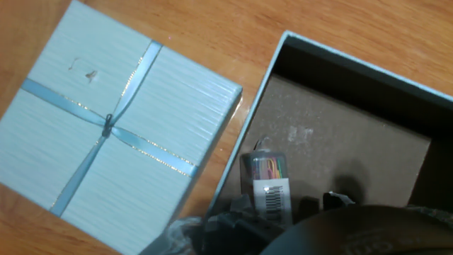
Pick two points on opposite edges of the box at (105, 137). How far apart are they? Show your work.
Real size ~ 14.6 cm
Opposite edges: (61, 217), (158, 43)
Apparent size = sqrt((158 - 61)**2 + (217 - 43)**2) = 199 px
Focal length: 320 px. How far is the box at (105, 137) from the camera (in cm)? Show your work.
Depth = focal length * real size / apparent size = 320 * 14.6 / 199 = 23.5 cm
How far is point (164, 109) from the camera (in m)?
0.24
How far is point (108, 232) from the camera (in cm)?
23.1
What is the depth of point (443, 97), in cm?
19.4
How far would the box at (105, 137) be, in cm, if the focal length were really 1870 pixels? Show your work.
Depth = focal length * real size / apparent size = 1870 * 14.6 / 199 = 137.2 cm
